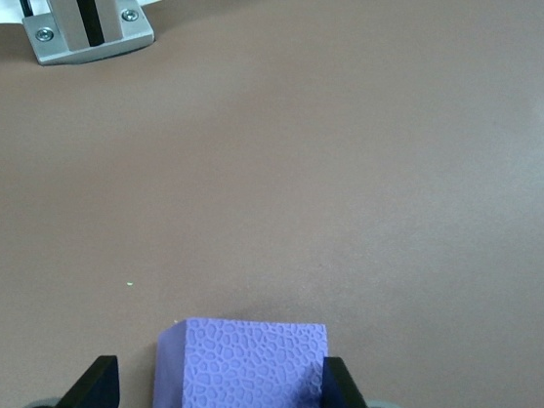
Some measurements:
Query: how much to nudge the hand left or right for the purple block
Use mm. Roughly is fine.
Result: 8 mm right.
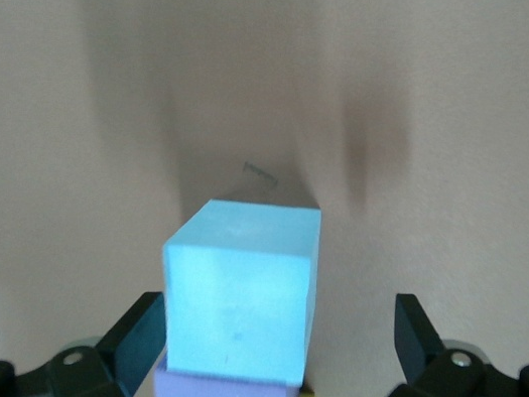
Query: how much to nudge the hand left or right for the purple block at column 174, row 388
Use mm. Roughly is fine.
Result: 44 mm left.
